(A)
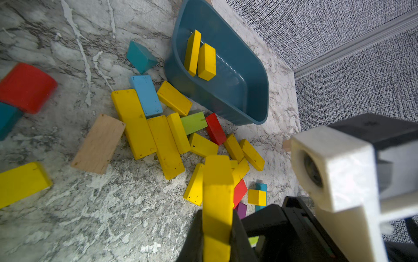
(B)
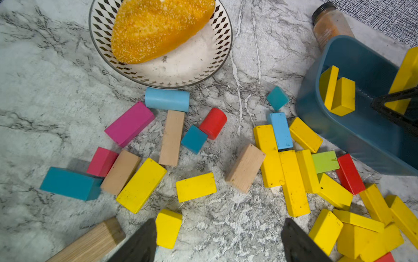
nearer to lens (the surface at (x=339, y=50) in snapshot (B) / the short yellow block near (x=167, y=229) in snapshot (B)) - The short yellow block near (x=167, y=229) in snapshot (B)
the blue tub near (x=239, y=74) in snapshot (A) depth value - 0.387 m
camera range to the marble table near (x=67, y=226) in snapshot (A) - 0.152 m
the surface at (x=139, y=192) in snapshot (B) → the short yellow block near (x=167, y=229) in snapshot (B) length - 0.055 m
